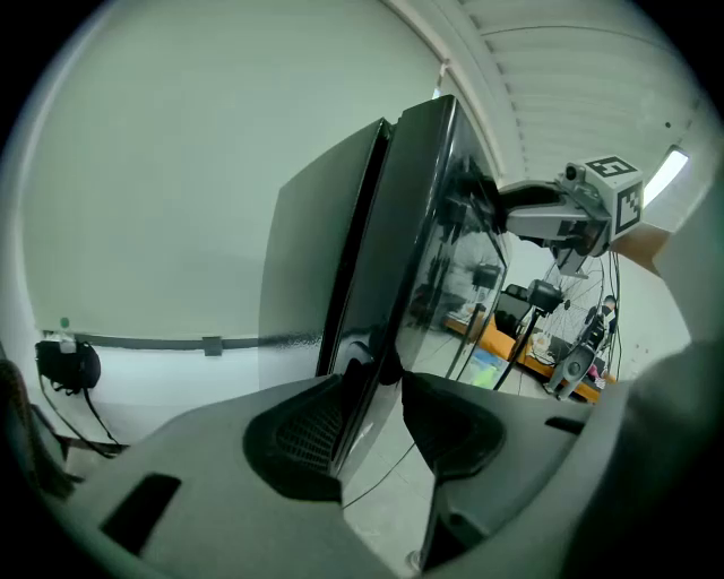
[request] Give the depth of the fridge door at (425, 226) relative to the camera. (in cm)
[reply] about 7 cm
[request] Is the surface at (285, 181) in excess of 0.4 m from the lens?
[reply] yep
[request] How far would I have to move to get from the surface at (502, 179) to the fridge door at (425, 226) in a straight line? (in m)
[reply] about 2.93 m
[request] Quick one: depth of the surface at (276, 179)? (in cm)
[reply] about 50 cm
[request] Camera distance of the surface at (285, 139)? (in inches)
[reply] about 18 in
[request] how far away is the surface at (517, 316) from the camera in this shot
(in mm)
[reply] about 1827 mm
